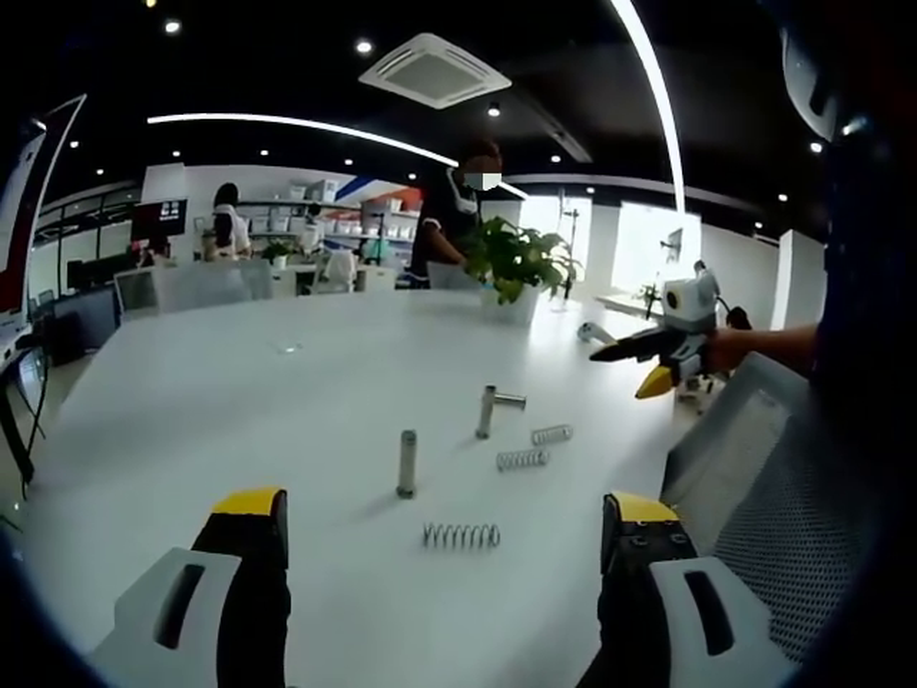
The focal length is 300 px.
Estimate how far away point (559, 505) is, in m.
0.23
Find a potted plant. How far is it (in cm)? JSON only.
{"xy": [517, 264], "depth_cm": 84.3}
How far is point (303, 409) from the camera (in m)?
0.33
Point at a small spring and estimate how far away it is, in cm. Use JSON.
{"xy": [559, 433], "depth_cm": 33.6}
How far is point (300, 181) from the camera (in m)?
4.41
